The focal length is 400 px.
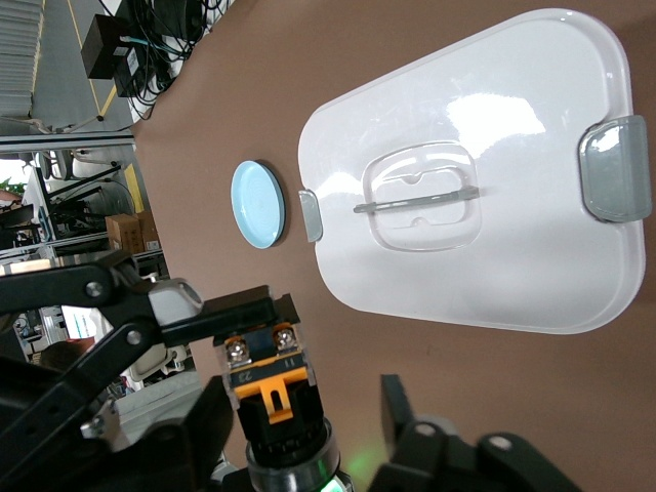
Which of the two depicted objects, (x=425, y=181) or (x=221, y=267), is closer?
(x=425, y=181)

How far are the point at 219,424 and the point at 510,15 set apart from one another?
1.558ft

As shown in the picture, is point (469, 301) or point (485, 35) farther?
point (469, 301)

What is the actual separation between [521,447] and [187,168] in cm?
111.3

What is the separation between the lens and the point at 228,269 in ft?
3.392

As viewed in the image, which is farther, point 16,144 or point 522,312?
point 16,144

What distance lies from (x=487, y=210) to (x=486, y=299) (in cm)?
8.0

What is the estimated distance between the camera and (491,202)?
324 millimetres

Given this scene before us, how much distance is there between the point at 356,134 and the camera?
415 mm

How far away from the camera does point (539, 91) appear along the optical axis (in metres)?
0.277

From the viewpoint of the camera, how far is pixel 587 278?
0.280 metres

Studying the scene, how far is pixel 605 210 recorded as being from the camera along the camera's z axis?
261 mm

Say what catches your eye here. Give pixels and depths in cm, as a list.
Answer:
- white lidded box (466,195): 33.9 cm

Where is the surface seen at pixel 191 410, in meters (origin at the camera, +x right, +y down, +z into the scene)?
(-0.046, 0.053, 0.129)

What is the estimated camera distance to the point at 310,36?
63.8 centimetres

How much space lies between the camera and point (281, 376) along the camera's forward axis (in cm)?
15.5

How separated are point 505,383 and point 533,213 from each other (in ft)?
1.005

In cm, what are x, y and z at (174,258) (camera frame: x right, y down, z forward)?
(-51.3, 3.7, 130.6)
